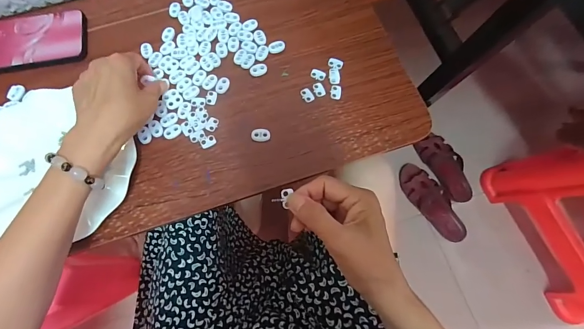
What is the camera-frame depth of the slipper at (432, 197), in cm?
84.8
